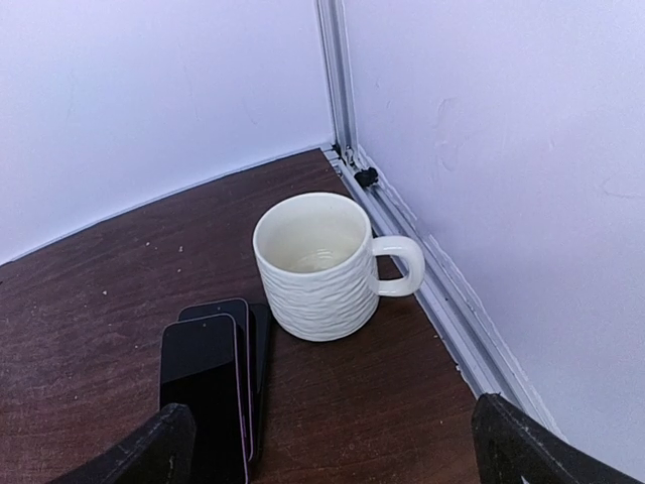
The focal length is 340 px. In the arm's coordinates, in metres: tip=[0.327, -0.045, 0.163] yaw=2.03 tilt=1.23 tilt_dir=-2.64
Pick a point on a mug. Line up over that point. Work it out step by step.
Mug: at (316, 251)
Going straight down, the gripper lands at: (362, 478)
Error right in the picture ≈ -0.029 m
Error up in the picture ≈ 0.195 m
Picture right, in the arm's axes = (cos(yaw), sin(yaw)) = (cos(2.03), sin(2.03)) = (-0.443, 0.896)
Picture up, in the arm's axes = (-sin(yaw), cos(yaw)) = (-0.896, -0.443)
Move = error right · picture right + error up · picture up = -0.029 · (-0.443, 0.896) + 0.195 · (-0.896, -0.443) = (-0.162, -0.112) m
Target = tip + move = (0.327, -0.045) + (-0.162, -0.112) = (0.165, -0.157) m
Distance to move = √((-0.162)² + (-0.112)²) = 0.197 m
Lined up to begin with (within 0.02 m)? 0.197 ≥ 0.02, so no
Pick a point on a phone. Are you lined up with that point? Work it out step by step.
Phone: at (203, 378)
Going straight down, the gripper lands at: (362, 478)
Error right in the picture ≈ -0.117 m
Error up in the picture ≈ 0.070 m
Picture right, in the arm's axes = (cos(yaw), sin(yaw)) = (cos(2.03), sin(2.03)) = (-0.443, 0.896)
Picture up, in the arm's axes = (-sin(yaw), cos(yaw)) = (-0.896, -0.443)
Move = error right · picture right + error up · picture up = -0.117 · (-0.443, 0.896) + 0.070 · (-0.896, -0.443) = (-0.011, -0.136) m
Target = tip + move = (0.327, -0.045) + (-0.011, -0.136) = (0.316, -0.181) m
Distance to move = √((-0.011)² + (-0.136)²) = 0.136 m
Lined up (within 0.02 m)? 0.136 ≥ 0.02, so no
